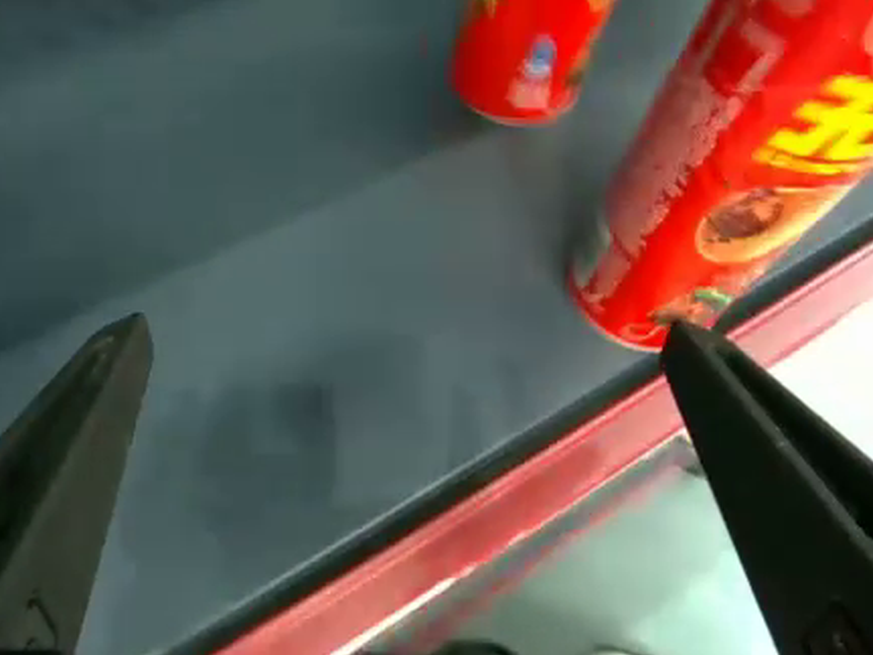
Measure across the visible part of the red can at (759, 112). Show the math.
Actual size ≈ 6.2 cm
Edge pixels: (691, 40), (839, 198)
Size in the image = √((839 − 691)² + (198 − 40)²) = 216 px
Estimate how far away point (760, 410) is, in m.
0.10
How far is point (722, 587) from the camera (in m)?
1.15
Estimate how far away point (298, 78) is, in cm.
34.3
